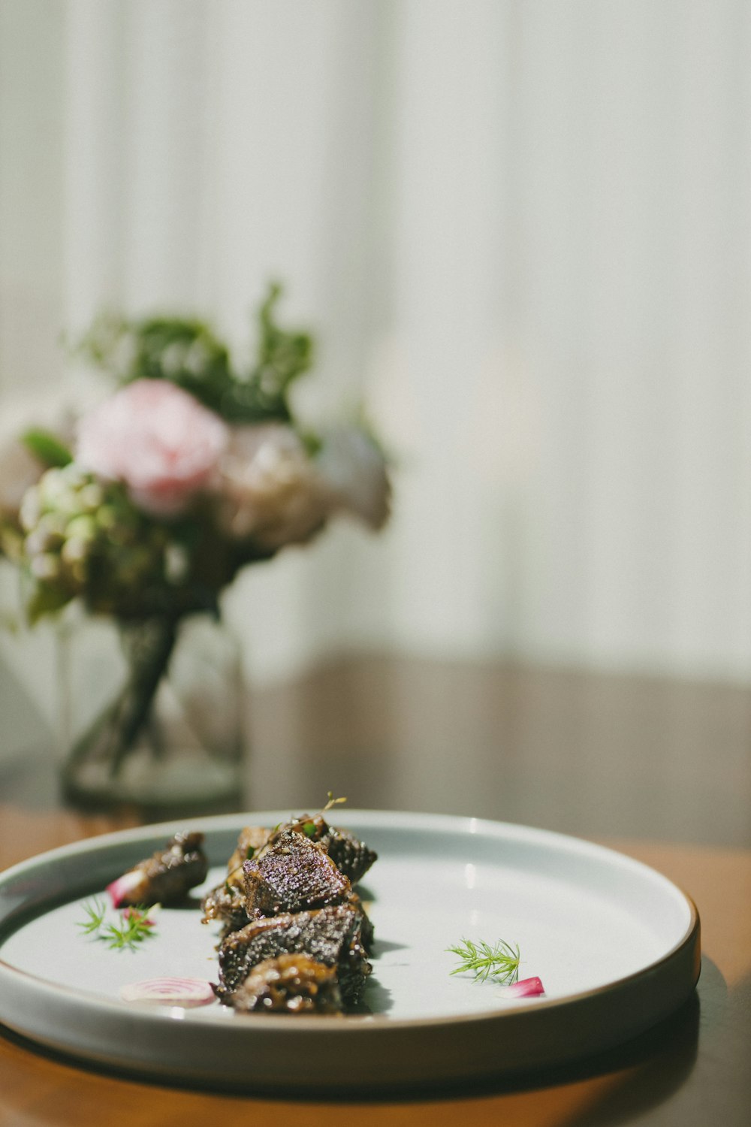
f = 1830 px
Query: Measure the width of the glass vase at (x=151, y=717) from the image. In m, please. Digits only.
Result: 0.111
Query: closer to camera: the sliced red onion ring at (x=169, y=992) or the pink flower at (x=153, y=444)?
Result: sliced red onion ring
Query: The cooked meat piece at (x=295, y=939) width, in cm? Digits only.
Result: 5.5
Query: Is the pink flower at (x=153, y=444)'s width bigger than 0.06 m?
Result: Yes
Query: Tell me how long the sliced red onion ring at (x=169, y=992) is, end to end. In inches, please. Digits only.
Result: 1.4
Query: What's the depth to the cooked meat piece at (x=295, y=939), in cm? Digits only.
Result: 70.2
